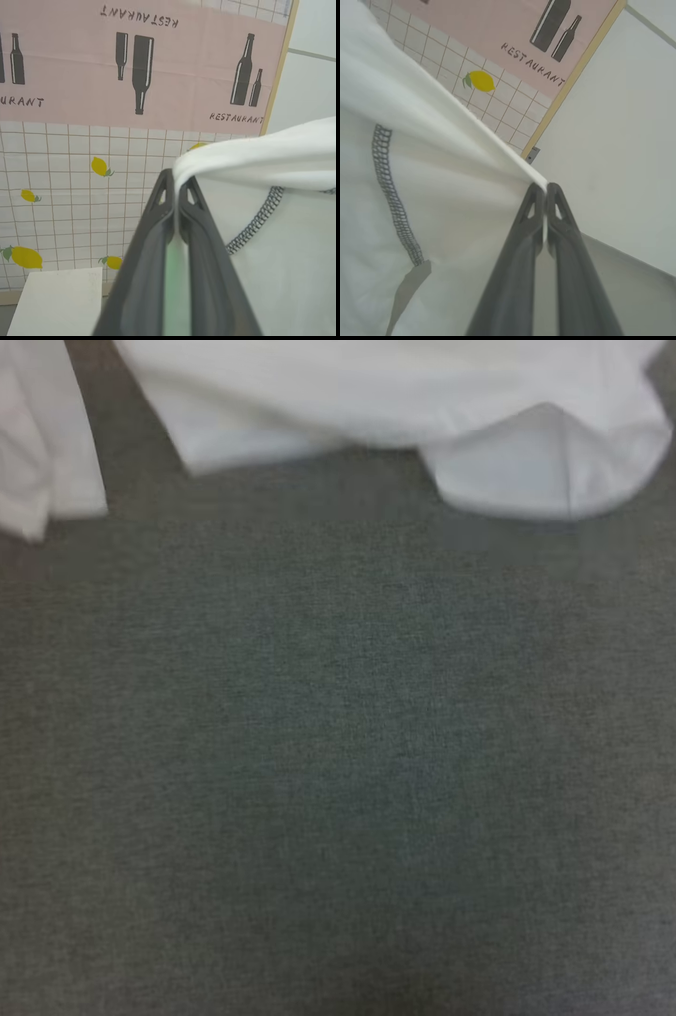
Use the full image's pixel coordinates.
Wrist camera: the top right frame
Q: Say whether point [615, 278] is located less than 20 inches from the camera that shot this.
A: No
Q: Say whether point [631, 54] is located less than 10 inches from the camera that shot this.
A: No
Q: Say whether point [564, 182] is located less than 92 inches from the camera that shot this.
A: Yes
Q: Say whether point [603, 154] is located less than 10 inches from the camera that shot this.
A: No
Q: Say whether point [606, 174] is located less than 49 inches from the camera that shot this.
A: Yes
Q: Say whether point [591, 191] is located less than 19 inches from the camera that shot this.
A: No
